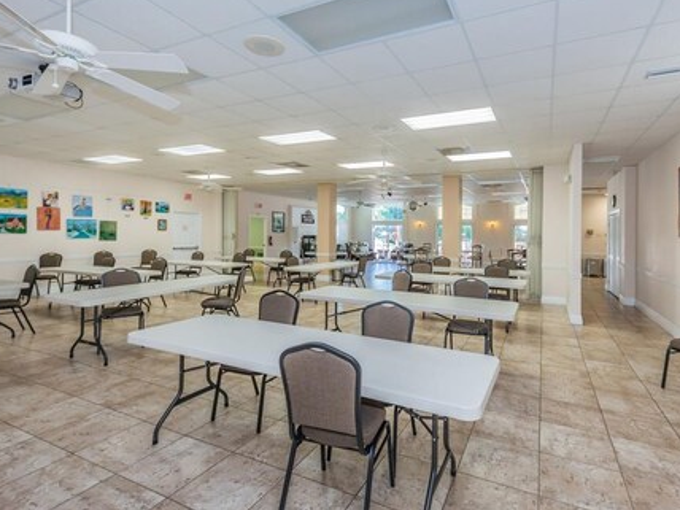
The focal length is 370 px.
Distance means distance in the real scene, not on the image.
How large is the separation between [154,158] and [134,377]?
207 inches

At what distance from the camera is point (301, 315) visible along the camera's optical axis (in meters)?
6.77

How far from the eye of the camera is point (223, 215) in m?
12.8

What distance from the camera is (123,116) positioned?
5.14m

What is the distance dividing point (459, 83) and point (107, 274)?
482 centimetres

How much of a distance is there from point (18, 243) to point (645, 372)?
427 inches

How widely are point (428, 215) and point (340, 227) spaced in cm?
477

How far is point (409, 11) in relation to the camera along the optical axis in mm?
2438

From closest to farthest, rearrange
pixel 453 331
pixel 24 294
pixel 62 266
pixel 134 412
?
1. pixel 134 412
2. pixel 453 331
3. pixel 24 294
4. pixel 62 266

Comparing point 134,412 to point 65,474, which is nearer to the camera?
point 65,474

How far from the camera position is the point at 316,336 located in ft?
8.94

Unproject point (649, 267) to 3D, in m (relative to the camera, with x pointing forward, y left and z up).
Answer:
(5.92, -5.42, -0.22)

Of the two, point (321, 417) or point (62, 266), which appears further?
point (62, 266)

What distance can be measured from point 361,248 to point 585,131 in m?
13.9

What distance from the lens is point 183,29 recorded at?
9.28 ft

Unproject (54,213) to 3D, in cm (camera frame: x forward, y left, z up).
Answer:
(886, 608, 93)

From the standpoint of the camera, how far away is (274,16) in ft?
8.46

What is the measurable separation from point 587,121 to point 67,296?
21.0ft

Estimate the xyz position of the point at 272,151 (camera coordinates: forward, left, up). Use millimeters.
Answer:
(6913, 1161, 1898)

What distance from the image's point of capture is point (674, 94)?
342 centimetres

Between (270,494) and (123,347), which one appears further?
(123,347)

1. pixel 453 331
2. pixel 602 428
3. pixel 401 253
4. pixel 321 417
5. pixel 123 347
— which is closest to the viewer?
pixel 321 417

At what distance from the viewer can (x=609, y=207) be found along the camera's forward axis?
8.61 metres
